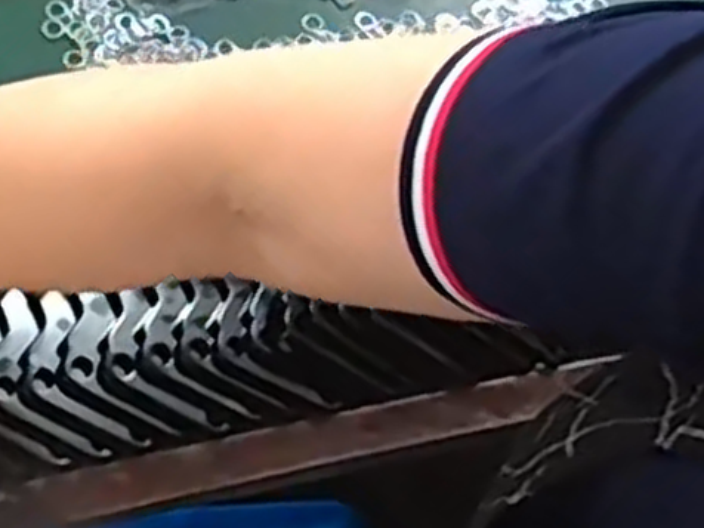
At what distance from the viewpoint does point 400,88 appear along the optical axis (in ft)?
1.021

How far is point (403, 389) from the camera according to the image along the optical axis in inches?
20.05

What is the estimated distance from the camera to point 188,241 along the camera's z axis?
34.6 centimetres

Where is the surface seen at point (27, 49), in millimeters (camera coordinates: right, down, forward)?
(-177, -116, 548)

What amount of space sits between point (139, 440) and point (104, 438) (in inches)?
0.63

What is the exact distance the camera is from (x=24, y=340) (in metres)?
0.473

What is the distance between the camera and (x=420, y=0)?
0.613m

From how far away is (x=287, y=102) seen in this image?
0.316 m

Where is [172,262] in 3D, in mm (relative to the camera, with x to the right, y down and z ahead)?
(-62, -1, 355)

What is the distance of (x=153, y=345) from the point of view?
48.4 centimetres

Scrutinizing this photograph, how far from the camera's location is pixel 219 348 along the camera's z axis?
0.491 metres

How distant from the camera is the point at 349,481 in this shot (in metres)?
0.500

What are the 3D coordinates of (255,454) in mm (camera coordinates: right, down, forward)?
(-46, 86, 491)
